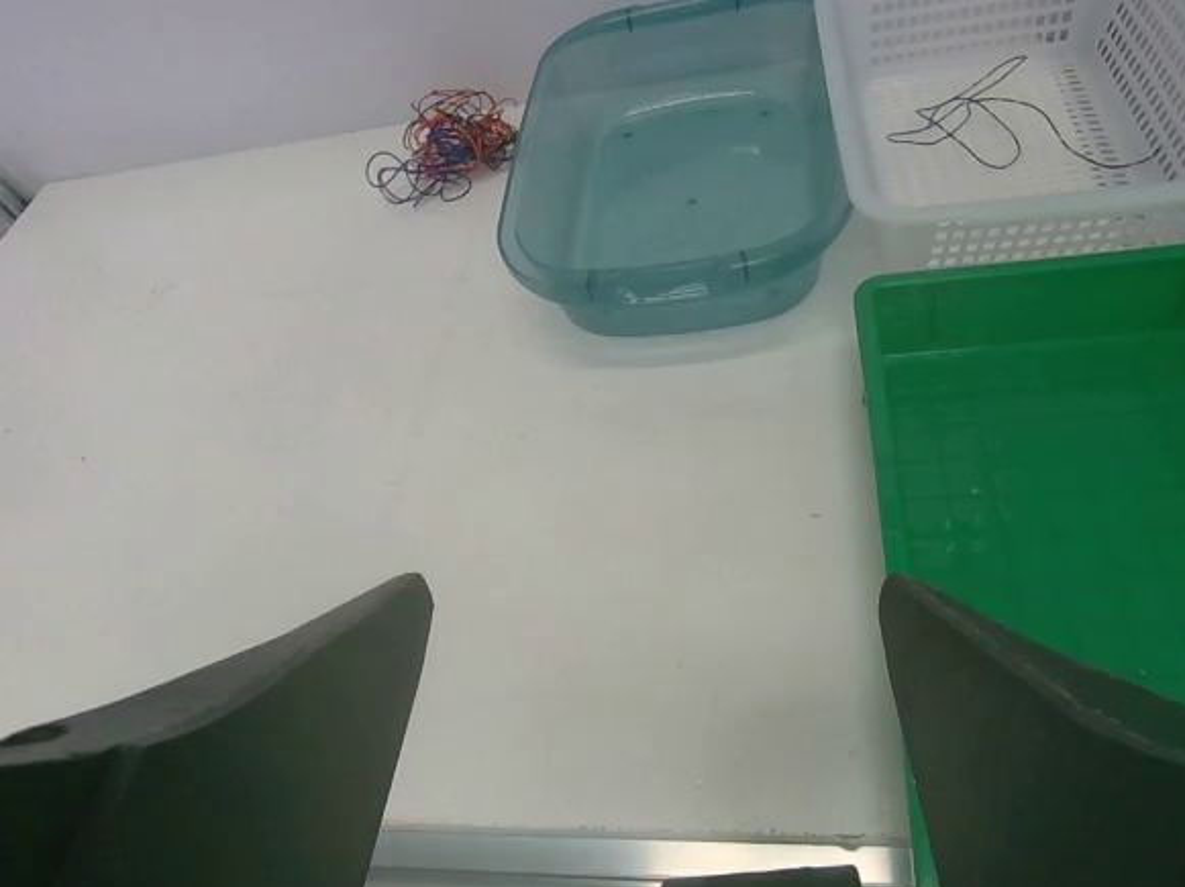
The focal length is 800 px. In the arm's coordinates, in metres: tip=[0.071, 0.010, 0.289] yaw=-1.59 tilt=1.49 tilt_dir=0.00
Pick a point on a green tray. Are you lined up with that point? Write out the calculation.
Green tray: at (1061, 451)
Spot straight below the gripper: (774, 860)
Gap right in the picture ≈ 0.193 m
Gap up in the picture ≈ 0.228 m
Picture right, in the arm's axes = (cos(yaw), sin(yaw)) = (cos(-1.59), sin(-1.59)) = (-0.019, -1.000)
Picture up, in the arm's axes = (-sin(yaw), cos(yaw)) = (1.000, -0.019)
Move = gap right · picture right + gap up · picture up = 0.193 · (-0.019, -1.000) + 0.228 · (1.000, -0.019) = (0.224, -0.197) m
Goal = tip + move = (0.071, 0.010) + (0.224, -0.197) = (0.295, -0.187) m
Distance to move = √(0.224² + (-0.197)²) = 0.298 m
Lined up (within 0.02 m)? 0.298 ≥ 0.02, so no
